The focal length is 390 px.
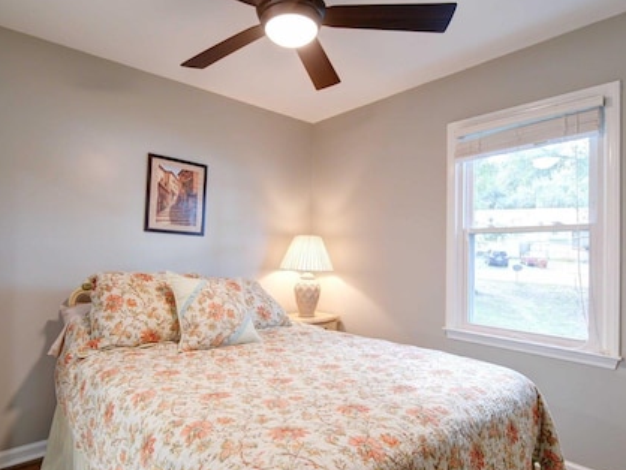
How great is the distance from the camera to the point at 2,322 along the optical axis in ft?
7.07

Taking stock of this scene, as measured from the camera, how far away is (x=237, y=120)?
3.30 m

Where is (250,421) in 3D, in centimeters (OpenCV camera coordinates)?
(-19, 55, 112)

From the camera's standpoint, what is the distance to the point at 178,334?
2055 millimetres

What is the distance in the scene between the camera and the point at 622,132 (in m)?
2.15

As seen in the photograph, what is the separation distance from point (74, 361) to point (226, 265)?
1.49 meters

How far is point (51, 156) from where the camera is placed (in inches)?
92.9

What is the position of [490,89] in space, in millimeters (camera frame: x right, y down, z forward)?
(1165, -958, 2659)

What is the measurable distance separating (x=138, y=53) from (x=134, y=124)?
461 millimetres

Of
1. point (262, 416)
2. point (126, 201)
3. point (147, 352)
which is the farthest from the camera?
point (126, 201)

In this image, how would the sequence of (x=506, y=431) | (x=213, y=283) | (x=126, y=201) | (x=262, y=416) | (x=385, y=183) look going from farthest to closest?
(x=385, y=183)
(x=126, y=201)
(x=213, y=283)
(x=506, y=431)
(x=262, y=416)

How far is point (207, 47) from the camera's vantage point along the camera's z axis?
247 cm

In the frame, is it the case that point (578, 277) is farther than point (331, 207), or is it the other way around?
point (331, 207)

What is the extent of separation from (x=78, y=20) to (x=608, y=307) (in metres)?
3.31

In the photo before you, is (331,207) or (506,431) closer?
(506,431)

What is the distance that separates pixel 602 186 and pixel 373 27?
60.8 inches

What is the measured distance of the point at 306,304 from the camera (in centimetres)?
325

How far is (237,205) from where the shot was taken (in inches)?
129

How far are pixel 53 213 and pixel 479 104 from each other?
2.85 m

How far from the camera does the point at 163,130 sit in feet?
9.34

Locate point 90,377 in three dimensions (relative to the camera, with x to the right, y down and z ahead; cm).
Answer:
(-95, 61, 159)

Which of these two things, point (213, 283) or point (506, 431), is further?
point (213, 283)

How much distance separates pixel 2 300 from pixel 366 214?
8.52 feet
